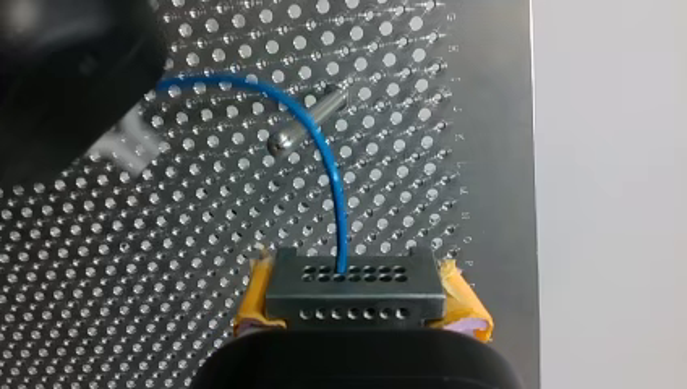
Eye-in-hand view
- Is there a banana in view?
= No, there's no banana in view.
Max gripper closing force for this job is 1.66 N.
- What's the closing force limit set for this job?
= The closing force limit is 1.66 N.
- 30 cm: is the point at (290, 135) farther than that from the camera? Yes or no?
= No
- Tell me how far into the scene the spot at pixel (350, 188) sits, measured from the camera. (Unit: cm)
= 37
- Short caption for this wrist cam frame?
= Blue cable over perforated metal plate
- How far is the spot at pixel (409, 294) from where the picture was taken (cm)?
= 11
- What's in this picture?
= A gripper with yellow material at its sides is over a perforated metal plate, with a curved blue cable, a shiny metal rod and a dark blurry object at the upper left.
